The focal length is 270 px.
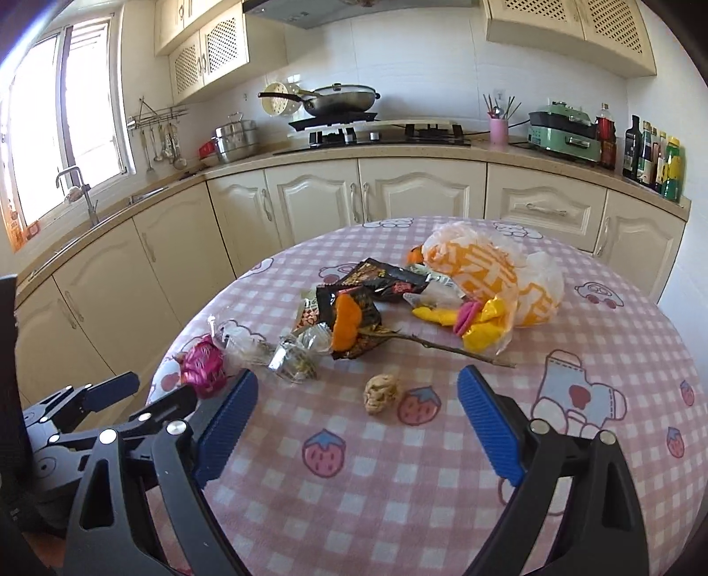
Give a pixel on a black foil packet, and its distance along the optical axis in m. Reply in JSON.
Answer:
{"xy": [369, 311], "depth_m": 0.214}

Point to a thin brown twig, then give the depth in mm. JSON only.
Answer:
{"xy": [447, 348], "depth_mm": 190}

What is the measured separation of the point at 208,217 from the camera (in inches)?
46.74

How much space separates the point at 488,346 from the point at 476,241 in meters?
0.082

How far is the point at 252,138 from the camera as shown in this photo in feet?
4.387

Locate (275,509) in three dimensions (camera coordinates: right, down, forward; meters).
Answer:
(-0.045, 0.118, 0.112)

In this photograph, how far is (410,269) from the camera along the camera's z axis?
0.928ft

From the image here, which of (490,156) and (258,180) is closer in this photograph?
(490,156)

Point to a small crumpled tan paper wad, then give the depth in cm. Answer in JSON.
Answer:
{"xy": [382, 392], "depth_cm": 16.3}

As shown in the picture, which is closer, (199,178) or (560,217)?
(560,217)

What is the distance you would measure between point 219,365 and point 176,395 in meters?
0.051

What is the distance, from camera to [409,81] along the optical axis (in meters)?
0.994

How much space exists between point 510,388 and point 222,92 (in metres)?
2.121

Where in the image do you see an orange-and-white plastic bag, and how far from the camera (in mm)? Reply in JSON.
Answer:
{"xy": [496, 274], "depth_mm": 191}

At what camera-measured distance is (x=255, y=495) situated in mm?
119

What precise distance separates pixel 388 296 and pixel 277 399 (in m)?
0.140

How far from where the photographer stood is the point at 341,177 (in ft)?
2.844

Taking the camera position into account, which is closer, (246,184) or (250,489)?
(250,489)

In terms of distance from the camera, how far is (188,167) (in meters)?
1.461

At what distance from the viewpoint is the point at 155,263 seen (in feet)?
3.125

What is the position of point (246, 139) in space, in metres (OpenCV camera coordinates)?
(-0.646, -0.911, 1.307)
